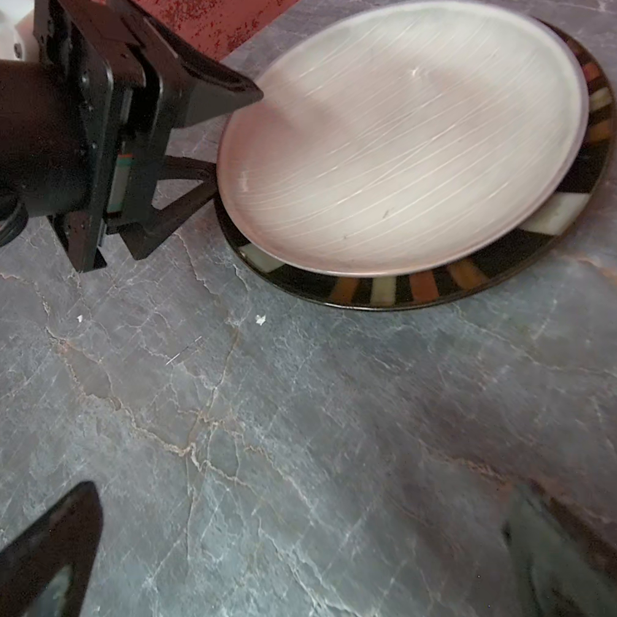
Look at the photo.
Question: For someone behind the camera facing the same way, is the dark striped-rim plate at pixel (415,286) on their left-hand side?
Answer: no

Question: If a hand at the photo's centre retreats from the dark striped-rim plate at pixel (415,286), does it go right or left?
Answer: left

